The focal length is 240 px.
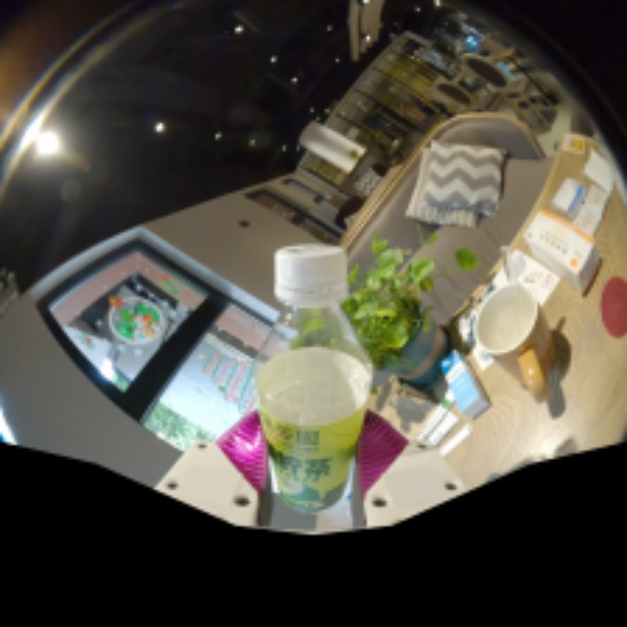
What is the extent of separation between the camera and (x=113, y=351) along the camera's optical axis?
3.108 ft

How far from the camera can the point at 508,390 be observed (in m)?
0.249

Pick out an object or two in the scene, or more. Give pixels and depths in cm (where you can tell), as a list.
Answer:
- small potted plant (396,295): 36.2 cm
- white cap (312,275): 8.2 cm
- clear plastic bottle (312,393)
- food bowl (127,314): 114.9 cm
- white cup (508,320): 22.2 cm
- bench (530,183)

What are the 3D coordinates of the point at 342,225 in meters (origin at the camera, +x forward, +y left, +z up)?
(3.790, -0.453, 1.411)

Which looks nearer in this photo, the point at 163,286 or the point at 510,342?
the point at 510,342

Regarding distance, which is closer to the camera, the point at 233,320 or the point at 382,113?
the point at 233,320

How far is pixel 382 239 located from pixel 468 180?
0.591 meters

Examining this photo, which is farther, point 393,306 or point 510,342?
point 393,306

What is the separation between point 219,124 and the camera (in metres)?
1.884

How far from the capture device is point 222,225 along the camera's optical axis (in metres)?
2.299

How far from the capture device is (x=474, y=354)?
0.352 metres

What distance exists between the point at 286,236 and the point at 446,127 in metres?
2.285

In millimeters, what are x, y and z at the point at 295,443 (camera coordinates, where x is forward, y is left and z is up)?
(93, 8, -56)

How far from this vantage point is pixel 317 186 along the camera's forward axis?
5327 mm

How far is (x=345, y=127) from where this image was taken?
14.449ft

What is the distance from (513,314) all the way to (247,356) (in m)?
1.489

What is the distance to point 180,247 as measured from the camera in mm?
1697

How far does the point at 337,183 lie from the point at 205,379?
18.128 ft
